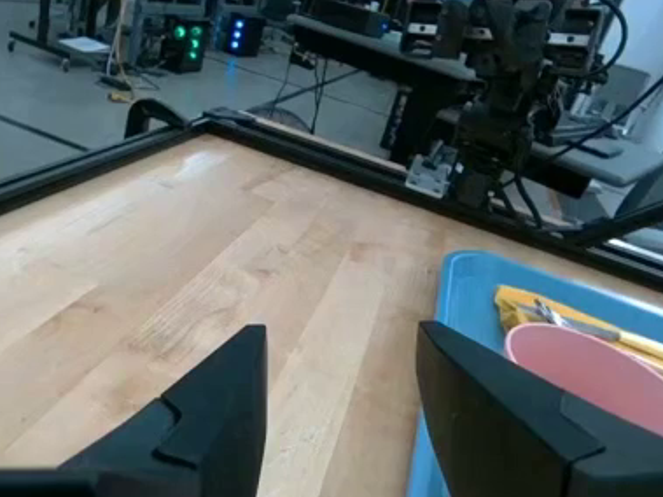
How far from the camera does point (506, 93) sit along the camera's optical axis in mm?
673

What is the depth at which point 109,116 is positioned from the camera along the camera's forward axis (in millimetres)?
3200

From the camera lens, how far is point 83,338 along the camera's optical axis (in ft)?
1.097

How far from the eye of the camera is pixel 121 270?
412 mm

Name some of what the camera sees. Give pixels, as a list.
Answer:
- cup [604,385]

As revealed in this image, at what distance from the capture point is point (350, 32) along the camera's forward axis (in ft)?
4.252

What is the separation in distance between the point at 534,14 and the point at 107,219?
1.377ft

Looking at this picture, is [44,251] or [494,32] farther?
[494,32]

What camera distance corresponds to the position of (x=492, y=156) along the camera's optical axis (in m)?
0.730

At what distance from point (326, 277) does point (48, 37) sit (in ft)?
12.937

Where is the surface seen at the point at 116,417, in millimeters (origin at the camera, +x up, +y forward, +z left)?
(-89, 290, 114)

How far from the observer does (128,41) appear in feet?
11.900

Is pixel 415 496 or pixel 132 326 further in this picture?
pixel 132 326

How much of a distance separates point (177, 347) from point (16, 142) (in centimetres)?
262.3

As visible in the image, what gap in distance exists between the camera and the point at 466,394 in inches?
3.31

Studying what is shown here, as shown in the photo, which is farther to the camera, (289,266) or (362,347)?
(289,266)

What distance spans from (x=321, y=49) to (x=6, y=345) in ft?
3.837

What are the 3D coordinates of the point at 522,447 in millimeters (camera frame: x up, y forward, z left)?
(-24, 69, -22)
